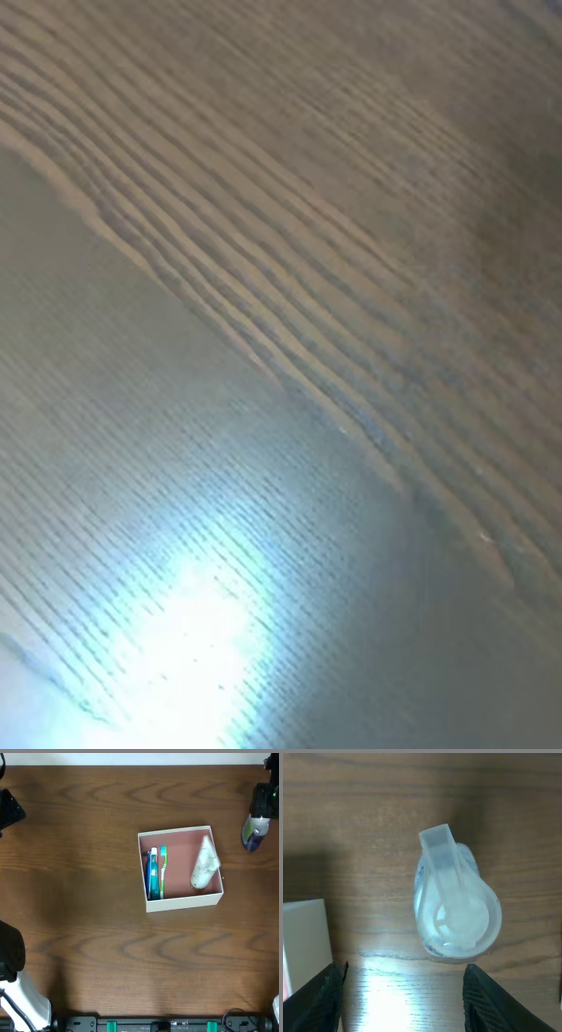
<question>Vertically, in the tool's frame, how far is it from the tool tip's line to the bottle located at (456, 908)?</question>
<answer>up 2.2 cm</answer>
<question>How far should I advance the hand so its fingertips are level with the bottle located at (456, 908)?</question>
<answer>around 1.8 cm</answer>
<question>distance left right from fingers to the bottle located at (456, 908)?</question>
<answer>right 2.2 cm</answer>
